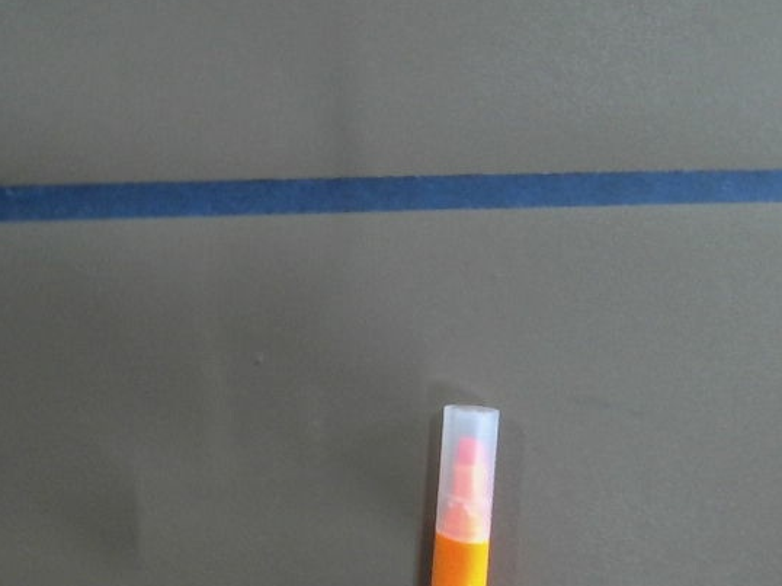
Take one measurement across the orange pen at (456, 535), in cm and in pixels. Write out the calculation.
Real span ≈ 1.4 cm
Edges: (437, 534), (489, 538)
Span in the image = √((489 − 437)² + (538 − 534)²) = 52 px
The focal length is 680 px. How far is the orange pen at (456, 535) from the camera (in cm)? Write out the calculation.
Depth = focal length × real span / span in the image = 680 × 1.4 / 52 = 18.3 cm
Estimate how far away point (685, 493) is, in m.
0.203
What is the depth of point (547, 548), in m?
0.199
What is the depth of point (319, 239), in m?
0.192
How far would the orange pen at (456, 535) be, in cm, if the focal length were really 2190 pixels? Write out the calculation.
Depth = focal length × real span / span in the image = 2190 × 1.4 / 52 = 59.0 cm
